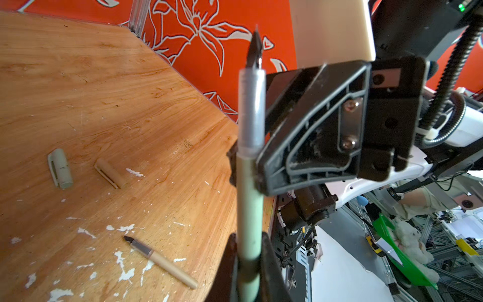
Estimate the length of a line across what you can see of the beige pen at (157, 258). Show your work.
Physical span ≈ 12.3 cm
Edges: (125, 235), (197, 286)
Apparent span = sqrt((197 - 125)^2 + (286 - 235)^2) = 88 px
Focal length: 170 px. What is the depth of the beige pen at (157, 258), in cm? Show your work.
Distance = focal length * physical span / apparent span = 170 * 12.3 / 88 = 23.8 cm
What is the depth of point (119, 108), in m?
0.366
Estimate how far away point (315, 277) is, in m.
0.399
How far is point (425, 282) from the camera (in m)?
0.914
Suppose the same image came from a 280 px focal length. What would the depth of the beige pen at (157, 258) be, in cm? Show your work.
Distance = focal length * physical span / apparent span = 280 * 12.3 / 88 = 39.1 cm
